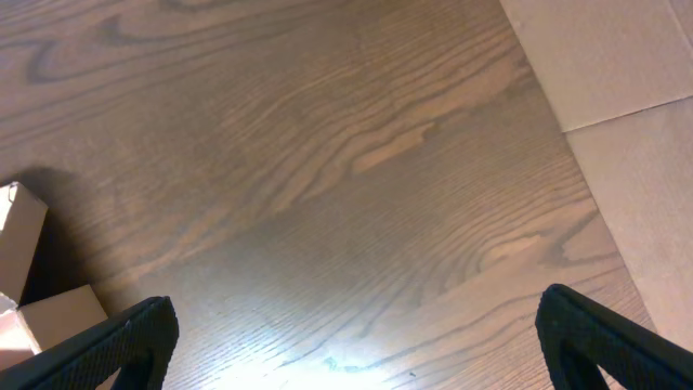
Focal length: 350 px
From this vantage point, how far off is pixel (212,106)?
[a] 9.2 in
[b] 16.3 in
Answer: b
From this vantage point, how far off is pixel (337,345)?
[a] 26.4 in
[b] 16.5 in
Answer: b
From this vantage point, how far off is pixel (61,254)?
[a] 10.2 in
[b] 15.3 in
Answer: b
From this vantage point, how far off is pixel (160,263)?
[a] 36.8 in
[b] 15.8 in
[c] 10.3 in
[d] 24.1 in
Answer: b
